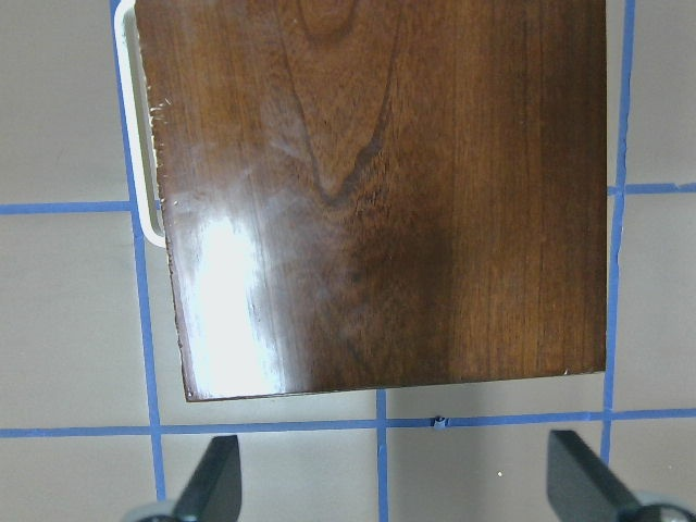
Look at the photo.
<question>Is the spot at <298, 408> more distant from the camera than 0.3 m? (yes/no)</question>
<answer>yes</answer>
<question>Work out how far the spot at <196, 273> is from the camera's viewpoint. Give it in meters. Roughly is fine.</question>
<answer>0.30</answer>
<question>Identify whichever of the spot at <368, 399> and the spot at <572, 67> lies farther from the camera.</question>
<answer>spot at <368, 399></answer>
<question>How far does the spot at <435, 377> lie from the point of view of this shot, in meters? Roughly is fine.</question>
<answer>0.31</answer>
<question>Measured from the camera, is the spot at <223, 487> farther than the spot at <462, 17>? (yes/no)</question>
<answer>no</answer>
